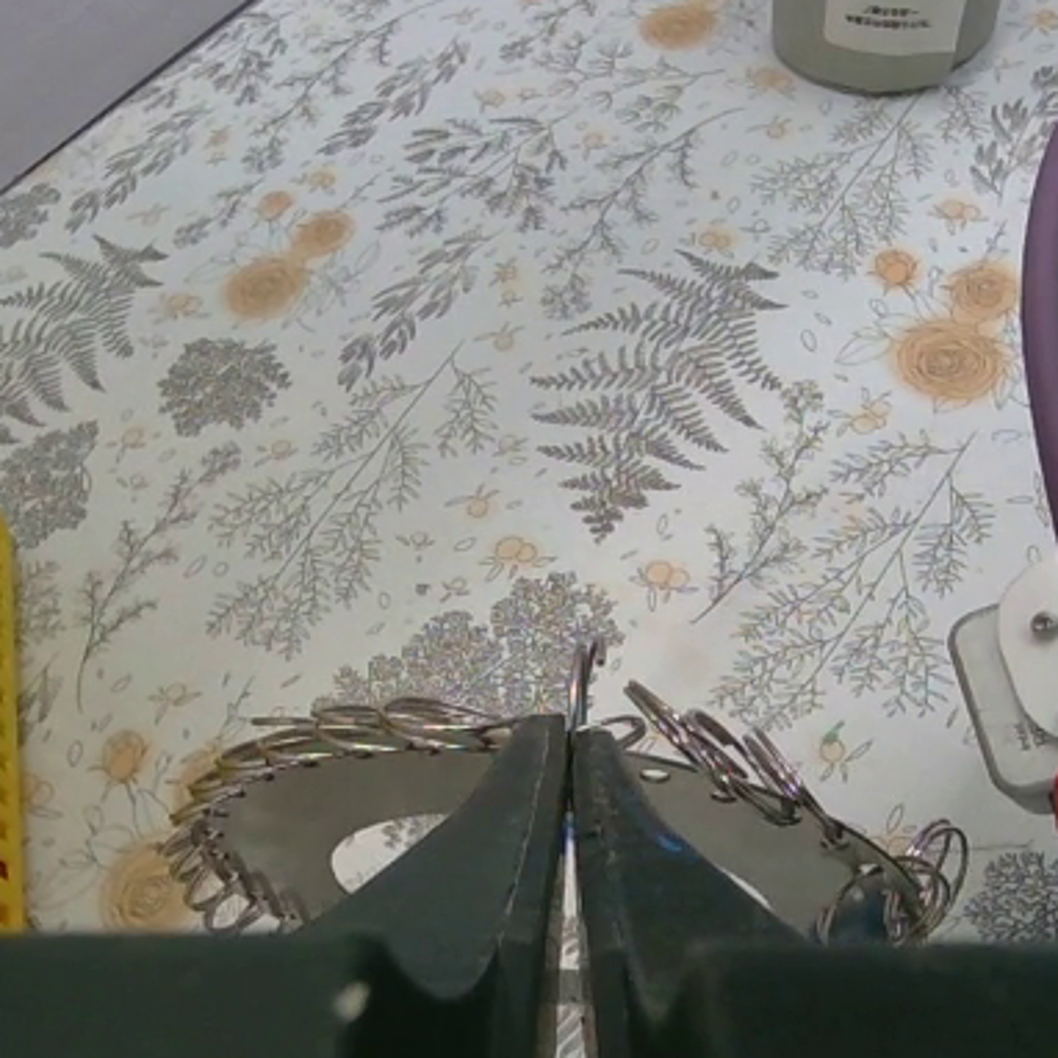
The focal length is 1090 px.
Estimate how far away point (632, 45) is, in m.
0.57
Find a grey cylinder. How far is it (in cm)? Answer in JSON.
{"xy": [873, 18], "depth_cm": 49.3}
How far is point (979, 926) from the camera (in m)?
0.34
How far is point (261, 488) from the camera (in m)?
0.46
